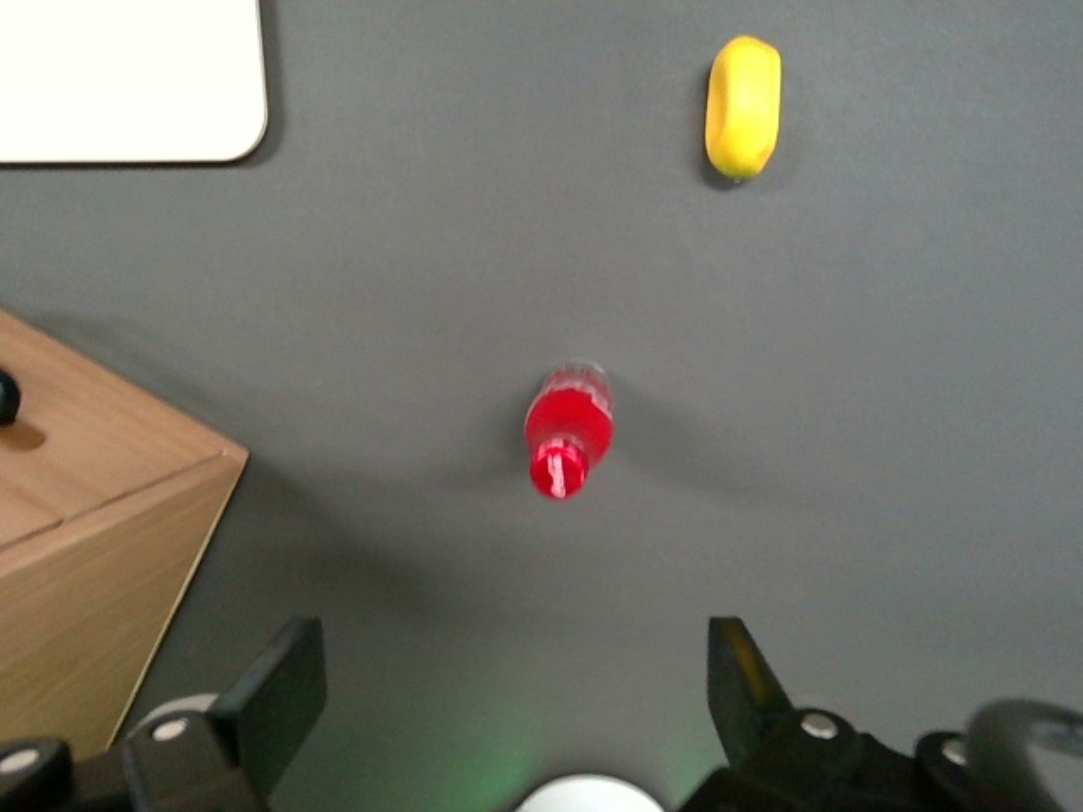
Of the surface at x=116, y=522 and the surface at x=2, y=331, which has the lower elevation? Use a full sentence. Of the surface at x=116, y=522 and the surface at x=2, y=331, the surface at x=2, y=331 is lower.
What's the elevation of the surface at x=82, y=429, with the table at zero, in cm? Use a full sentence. Relative to the table, the height of the surface at x=82, y=429 is 9 centimetres.
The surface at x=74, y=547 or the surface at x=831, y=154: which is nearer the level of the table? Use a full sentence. Of the surface at x=74, y=547 and the surface at x=831, y=154, the surface at x=831, y=154 is lower.
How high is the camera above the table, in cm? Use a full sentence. The lens's height over the table is 48 centimetres.
